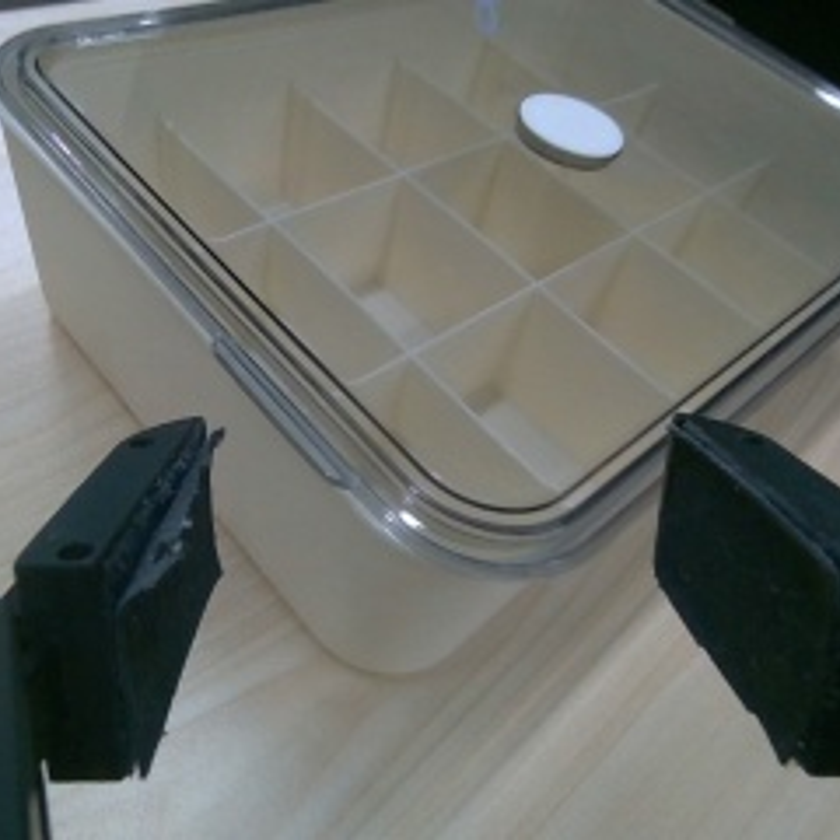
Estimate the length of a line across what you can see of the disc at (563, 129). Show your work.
True size ≈ 3.4 cm
Edges: (519, 114), (622, 149)
Apparent size = √((622 − 519)² + (149 − 114)²) = 109 px
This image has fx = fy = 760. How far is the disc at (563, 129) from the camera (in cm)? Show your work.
Distance from the camera = focal length × true size / apparent size = 760 × 3.4 / 109 = 23.7 cm
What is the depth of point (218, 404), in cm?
17.8
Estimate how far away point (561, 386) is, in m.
0.249
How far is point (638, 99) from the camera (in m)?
0.348
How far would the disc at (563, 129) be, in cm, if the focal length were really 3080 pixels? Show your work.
Distance from the camera = focal length × true size / apparent size = 3080 × 3.4 / 109 = 96.1 cm
